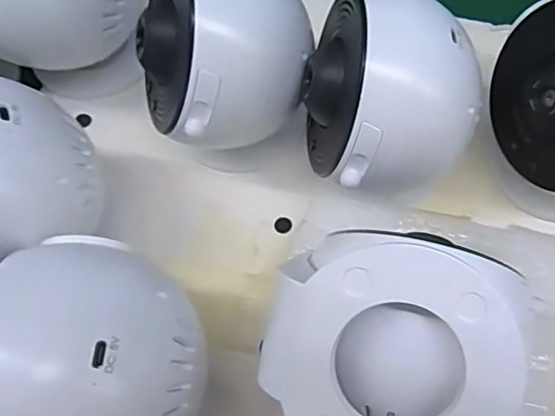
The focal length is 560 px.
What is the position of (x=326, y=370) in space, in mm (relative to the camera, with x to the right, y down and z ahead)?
(18, 57, 198)

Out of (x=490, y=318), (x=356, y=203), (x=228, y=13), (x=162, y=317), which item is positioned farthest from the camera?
(x=356, y=203)

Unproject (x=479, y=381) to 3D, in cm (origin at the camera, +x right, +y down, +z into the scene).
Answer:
(6.9, 6.0, 18.1)

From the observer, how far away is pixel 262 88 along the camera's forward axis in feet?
0.964

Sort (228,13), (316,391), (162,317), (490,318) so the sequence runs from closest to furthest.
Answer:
(490,318) → (316,391) → (162,317) → (228,13)

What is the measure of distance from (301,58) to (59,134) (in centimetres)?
12.1

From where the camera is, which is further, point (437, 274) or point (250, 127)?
point (250, 127)

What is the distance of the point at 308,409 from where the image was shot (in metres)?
0.200

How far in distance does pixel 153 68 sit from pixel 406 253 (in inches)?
7.33

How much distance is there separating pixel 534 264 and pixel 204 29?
0.656ft

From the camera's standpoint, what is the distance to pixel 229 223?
356 millimetres

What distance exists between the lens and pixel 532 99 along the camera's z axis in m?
0.262

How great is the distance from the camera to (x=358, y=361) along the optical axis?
213 mm

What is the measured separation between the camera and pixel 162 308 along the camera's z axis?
0.239 meters

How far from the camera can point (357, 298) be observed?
19.1cm

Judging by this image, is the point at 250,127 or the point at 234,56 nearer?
the point at 234,56

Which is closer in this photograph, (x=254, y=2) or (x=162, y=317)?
(x=162, y=317)

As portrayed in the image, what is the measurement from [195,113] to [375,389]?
0.159 meters

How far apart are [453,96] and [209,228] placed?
0.172 metres

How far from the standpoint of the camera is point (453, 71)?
9.95 inches

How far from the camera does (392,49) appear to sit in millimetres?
244

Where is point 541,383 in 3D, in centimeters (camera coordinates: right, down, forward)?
(12.5, 8.4, 24.6)

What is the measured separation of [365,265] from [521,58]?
17.0 centimetres
